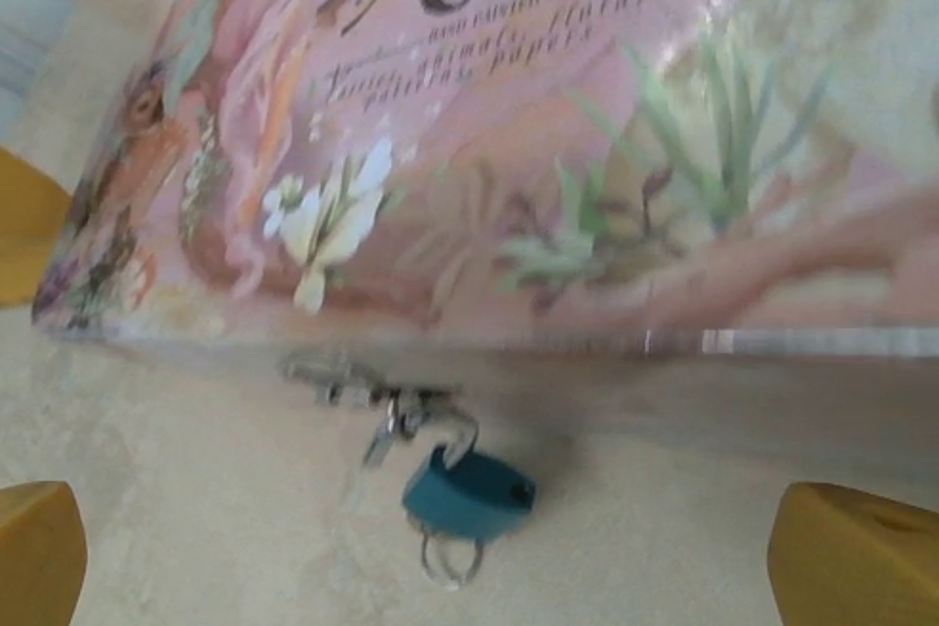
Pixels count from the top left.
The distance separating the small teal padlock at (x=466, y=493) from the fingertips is 73 millimeters.
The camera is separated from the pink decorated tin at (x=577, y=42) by 109 millimeters.
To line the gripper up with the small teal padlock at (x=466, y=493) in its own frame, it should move 9 millimeters right and 49 millimeters down.
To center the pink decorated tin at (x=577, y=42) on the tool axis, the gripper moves 22 millimeters right and 50 millimeters up.
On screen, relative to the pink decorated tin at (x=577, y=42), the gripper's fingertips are lower.
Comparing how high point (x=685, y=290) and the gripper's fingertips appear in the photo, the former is higher.
